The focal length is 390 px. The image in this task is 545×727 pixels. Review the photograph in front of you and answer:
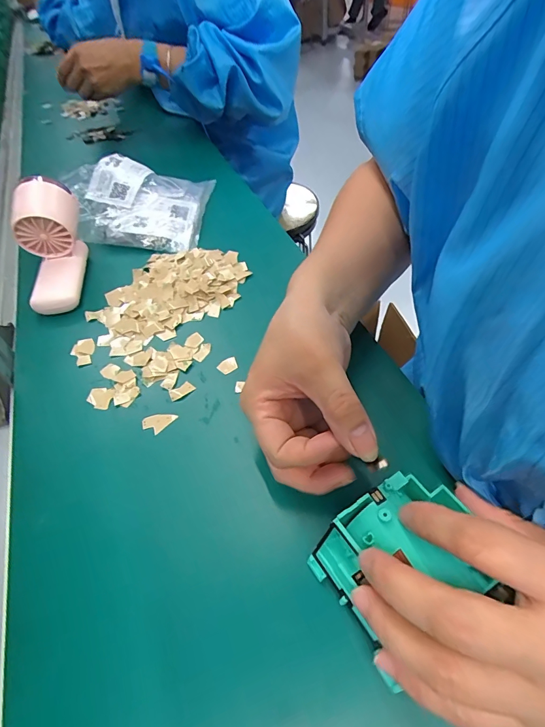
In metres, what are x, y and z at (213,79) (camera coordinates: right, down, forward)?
(-0.085, -0.410, 0.557)

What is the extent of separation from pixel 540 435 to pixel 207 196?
0.453m

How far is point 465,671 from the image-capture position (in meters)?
0.144

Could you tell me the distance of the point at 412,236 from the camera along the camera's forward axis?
0.850 ft

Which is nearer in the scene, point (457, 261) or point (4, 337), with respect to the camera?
point (457, 261)

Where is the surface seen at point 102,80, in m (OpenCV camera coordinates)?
(-0.254, -0.425, 0.577)

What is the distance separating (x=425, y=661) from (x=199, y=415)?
0.205m

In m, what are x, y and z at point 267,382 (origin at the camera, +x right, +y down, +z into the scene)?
(-0.003, 0.011, 0.235)

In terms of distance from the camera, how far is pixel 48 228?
1.220 feet

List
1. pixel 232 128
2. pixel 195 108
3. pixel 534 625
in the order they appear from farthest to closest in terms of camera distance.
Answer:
pixel 232 128 > pixel 195 108 > pixel 534 625

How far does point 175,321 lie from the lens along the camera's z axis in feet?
1.183

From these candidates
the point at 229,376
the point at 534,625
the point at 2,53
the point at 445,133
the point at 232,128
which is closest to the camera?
the point at 534,625

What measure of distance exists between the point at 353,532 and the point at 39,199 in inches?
16.28

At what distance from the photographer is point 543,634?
0.133m

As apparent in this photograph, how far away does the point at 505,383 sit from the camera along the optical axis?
18.3 cm

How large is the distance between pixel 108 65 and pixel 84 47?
38 millimetres

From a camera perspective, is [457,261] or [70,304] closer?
[457,261]

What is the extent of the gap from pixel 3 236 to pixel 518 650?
566mm

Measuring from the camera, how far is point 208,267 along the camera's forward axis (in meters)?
0.402

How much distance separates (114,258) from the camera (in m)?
0.439

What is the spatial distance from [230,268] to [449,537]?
12.54 inches

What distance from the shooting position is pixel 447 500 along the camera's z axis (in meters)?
0.211

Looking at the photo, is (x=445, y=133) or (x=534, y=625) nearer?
(x=534, y=625)
